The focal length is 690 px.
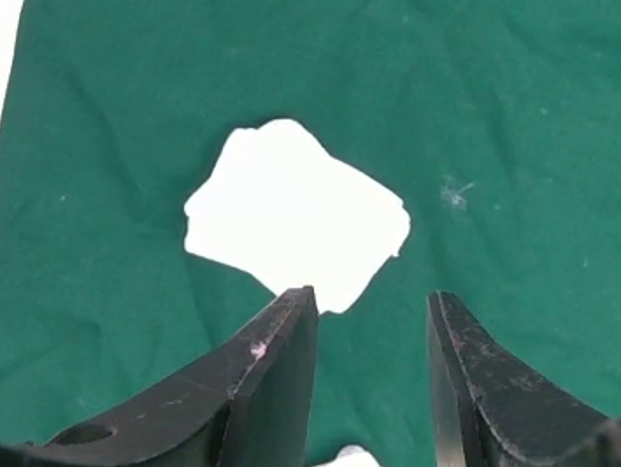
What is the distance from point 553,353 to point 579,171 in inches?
3.13

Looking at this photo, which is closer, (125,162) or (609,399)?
(125,162)

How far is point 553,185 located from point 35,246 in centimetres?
19.1

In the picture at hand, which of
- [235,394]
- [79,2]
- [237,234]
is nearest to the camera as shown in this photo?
[235,394]

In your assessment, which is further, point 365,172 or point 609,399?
point 609,399

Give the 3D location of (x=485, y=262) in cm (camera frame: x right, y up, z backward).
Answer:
(6.9, -1.2, -26.8)

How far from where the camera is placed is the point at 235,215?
0.248m

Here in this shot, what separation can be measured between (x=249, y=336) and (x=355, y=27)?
15.3 cm

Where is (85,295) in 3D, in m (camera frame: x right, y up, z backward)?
(-0.079, -0.022, -0.255)

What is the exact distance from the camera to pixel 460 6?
0.782ft

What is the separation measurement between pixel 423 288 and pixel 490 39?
0.321 feet

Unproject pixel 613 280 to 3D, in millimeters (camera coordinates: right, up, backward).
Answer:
(127, -20, -276)

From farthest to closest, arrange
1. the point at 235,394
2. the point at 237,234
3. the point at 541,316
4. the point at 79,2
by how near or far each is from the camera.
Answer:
the point at 541,316
the point at 237,234
the point at 79,2
the point at 235,394

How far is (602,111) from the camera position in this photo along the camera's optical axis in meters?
0.255

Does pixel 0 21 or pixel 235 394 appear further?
pixel 0 21

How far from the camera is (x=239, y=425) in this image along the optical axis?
3.17 inches

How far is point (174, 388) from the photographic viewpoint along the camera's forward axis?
0.094 m

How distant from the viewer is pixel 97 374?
264mm

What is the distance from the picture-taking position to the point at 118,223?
24.9 cm

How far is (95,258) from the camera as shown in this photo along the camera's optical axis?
251 millimetres

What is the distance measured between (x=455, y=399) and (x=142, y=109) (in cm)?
18.0

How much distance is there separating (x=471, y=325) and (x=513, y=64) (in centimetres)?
16.0

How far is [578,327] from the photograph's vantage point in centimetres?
28.1
